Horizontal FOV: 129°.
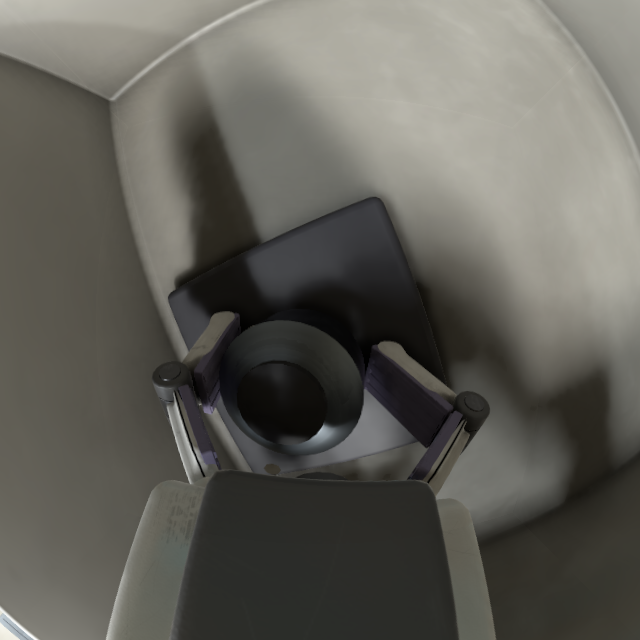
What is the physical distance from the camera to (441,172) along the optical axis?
12.4cm

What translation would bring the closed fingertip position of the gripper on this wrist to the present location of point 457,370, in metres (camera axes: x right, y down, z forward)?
(0.077, 0.015, 0.007)

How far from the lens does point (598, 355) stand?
0.124 metres

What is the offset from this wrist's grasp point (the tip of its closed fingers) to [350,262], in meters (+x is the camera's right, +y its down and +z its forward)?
(0.015, -0.039, -0.008)

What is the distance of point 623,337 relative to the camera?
117 mm

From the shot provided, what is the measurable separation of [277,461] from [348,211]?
14.4cm

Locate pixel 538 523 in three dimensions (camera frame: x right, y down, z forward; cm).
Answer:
(18.6, 17.4, 14.7)

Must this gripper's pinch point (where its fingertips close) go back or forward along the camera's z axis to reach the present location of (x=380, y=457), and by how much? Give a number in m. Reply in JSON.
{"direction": "forward", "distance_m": 0.025}

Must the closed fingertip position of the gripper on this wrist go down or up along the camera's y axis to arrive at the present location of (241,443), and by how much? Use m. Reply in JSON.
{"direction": "down", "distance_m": 0.062}

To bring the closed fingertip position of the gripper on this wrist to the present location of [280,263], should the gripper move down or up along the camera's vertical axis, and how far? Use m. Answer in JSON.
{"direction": "up", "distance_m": 0.040}

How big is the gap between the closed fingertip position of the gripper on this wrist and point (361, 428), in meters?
0.051

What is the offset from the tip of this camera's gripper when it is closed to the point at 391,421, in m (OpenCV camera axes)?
(0.038, 0.040, 0.004)

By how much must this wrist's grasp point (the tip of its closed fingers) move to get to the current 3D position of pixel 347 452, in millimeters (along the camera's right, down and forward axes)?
(16, 61, 12)

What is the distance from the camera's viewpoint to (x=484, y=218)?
12.5cm

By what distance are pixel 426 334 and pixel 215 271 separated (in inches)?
4.33

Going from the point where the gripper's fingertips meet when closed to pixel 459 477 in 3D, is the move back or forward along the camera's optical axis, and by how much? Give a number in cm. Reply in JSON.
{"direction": "forward", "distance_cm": 2.0}

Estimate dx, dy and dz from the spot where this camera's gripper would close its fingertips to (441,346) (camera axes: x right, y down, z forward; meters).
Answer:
(0.066, 0.001, 0.006)

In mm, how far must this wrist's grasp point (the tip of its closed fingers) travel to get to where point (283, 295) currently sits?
30

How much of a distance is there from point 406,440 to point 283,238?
0.123 metres

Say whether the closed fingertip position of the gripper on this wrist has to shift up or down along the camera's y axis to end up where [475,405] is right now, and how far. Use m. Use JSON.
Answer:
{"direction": "down", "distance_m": 0.018}
